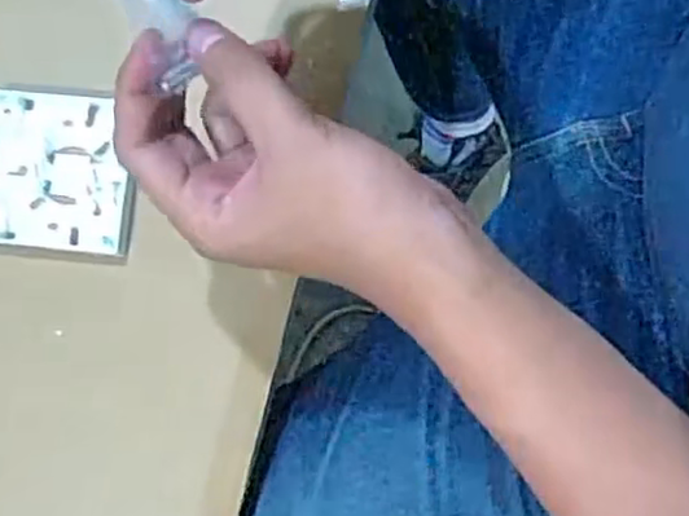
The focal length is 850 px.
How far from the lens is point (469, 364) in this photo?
318 mm

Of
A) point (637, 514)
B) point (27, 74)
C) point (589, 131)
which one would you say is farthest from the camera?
point (27, 74)

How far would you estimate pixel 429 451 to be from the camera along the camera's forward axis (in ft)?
1.45

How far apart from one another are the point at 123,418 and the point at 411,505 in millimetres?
170

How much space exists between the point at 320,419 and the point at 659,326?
0.19 metres

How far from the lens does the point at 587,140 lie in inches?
16.32

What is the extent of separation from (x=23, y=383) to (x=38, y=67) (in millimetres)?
195

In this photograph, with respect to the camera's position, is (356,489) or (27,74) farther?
(27,74)

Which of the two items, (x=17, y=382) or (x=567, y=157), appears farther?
(x=17, y=382)

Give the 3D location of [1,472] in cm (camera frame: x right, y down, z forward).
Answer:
(-19.5, 12.2, 48.1)

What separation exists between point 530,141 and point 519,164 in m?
0.01

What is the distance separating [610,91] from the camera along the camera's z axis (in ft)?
1.33

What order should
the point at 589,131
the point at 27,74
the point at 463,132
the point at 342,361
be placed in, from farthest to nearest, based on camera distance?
the point at 463,132, the point at 27,74, the point at 342,361, the point at 589,131

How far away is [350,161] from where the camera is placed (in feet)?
1.03

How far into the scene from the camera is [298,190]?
1.027ft

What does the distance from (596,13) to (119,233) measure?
0.28 m

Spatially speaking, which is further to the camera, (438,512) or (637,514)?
(438,512)

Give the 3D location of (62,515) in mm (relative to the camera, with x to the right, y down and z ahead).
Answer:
(-158, 145, 476)

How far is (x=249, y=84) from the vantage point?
31.4cm

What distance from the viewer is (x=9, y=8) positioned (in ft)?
1.70

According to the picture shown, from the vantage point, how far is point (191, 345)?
1.569 feet

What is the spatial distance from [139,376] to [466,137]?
57.8 cm

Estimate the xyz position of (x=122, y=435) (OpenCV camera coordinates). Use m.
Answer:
(-0.127, 0.101, 0.484)
